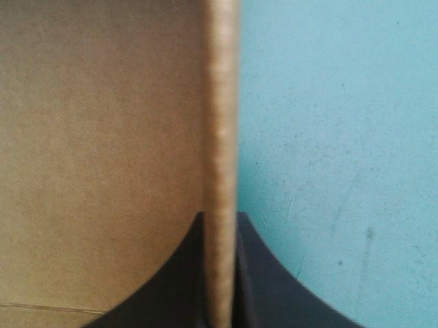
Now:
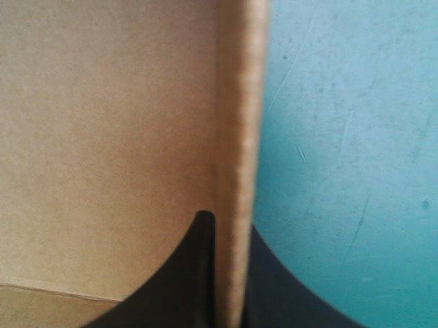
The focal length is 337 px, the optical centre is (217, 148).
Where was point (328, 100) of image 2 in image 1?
[281, 190]
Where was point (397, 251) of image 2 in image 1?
[323, 296]
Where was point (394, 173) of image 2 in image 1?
[320, 240]
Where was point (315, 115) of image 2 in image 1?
[272, 198]
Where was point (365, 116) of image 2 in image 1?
[302, 202]
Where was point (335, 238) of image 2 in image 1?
hidden
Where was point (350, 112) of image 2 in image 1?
[293, 198]
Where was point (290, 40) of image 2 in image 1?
[260, 154]
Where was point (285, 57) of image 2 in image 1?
[257, 163]
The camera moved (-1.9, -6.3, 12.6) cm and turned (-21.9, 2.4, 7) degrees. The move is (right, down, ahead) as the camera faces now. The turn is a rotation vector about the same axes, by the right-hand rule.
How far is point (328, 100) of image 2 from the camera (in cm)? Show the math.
Match in image 1: (281, 190)
Lens distortion: small
Without the rotation = (281, 190) rotated by (21.9, -2.4, -7) degrees = (265, 52)
Disparity in x = 265 − 328 = -63 px
Pixels from centre = 265 − 217 = 48 px
Depth = (focal length × move right − pixels from centre × move ahead) / disparity = (337 × (-1.9) − 48 × 12.6) / (-63) = (-640.3 − 604.8) / (-63) = -1245.1 / (-63) = 19.8 cm
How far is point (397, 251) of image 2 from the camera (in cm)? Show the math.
Match in image 1: (323, 296)
Lens distortion: small
Without the rotation = (323, 296) rotated by (21.9, -2.4, -7) degrees = (308, 146)
Disparity in y = 146 − 251 = -105 px
Pixels from centre = 146 − 148 = -2 px
Depth = (focal length × move down − pixels from centre × move ahead) / disparity = (337 × (-6.3) − (-2) × 12.6) / (-105) = (-2123.1 − (-25.2)) / (-105) = -2097.9 / (-105) = 20.0 cm
